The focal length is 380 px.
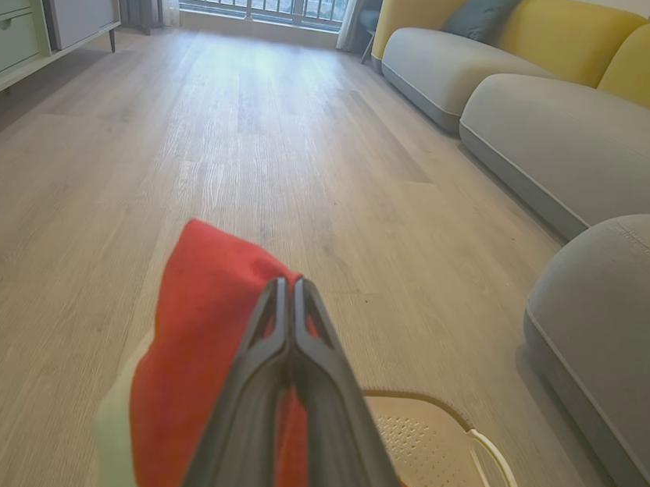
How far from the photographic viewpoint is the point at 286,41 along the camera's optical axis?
338.8cm

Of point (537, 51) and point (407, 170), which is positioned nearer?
point (407, 170)

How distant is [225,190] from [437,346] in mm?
757

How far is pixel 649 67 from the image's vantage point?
1.569 m

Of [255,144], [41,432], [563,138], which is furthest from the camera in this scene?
[255,144]

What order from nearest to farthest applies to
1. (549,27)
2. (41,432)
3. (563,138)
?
(41,432), (563,138), (549,27)

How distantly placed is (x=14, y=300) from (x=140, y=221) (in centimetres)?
34.1

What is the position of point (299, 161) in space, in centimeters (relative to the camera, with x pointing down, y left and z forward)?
(-31.0, 10.0, 143.2)

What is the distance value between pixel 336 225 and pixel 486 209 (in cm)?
58.4

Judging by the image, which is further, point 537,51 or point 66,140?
point 537,51

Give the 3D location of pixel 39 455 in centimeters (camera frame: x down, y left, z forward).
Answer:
(30.4, 40.7, 50.6)

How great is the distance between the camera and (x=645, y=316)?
546mm

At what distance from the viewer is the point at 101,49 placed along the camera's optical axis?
2.238m

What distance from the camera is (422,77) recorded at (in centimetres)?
214.6

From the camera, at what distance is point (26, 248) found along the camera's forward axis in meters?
0.819

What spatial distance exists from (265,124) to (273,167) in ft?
1.401

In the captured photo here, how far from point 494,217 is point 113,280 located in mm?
1172

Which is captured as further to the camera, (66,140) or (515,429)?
(66,140)

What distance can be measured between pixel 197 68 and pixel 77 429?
2.201 metres

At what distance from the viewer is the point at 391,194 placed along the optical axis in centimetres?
134.4

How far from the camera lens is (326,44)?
11.660ft

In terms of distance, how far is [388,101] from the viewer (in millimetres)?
2302

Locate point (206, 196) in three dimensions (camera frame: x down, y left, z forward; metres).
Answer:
(-0.143, 0.359, 1.129)
